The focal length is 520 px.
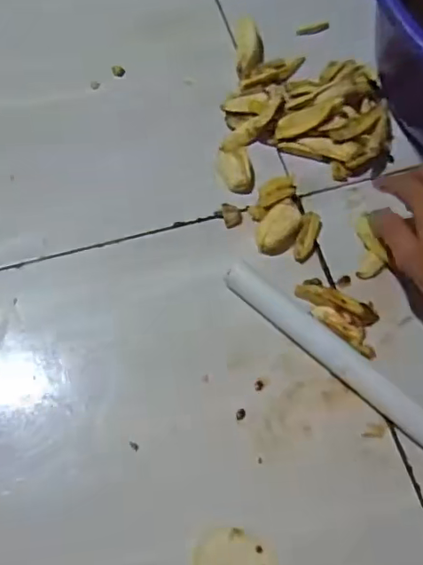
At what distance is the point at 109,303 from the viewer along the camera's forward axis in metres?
0.46

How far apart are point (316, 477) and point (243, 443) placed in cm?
6.2

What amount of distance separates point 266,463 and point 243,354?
9.2 centimetres

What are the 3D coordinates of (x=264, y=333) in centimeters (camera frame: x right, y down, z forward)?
(4.7, 4.5, 46.6)

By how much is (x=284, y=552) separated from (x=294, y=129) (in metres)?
0.37

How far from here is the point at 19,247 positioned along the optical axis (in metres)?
0.68

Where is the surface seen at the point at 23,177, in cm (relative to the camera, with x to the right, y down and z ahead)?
(-25.3, -14.1, 69.1)

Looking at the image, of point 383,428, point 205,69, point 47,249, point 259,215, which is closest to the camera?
point 383,428

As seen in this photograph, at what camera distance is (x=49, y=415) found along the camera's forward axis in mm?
421

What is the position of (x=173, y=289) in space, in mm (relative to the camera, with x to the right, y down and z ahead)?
(-35, 6, 467)

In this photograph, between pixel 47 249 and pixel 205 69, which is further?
pixel 205 69

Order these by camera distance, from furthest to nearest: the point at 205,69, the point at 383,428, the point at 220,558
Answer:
the point at 205,69 > the point at 383,428 > the point at 220,558

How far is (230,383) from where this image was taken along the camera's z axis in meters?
0.45

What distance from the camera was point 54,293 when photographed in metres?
0.47

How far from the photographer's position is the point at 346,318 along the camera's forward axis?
0.46m

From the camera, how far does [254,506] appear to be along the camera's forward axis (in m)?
0.40

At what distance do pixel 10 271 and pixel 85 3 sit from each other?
0.44m

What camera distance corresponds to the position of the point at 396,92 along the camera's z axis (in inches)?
21.11

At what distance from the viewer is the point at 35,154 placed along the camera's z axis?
0.70 m

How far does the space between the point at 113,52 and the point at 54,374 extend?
50.8 cm

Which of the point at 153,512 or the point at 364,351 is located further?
the point at 364,351

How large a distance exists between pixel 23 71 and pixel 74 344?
0.42 meters
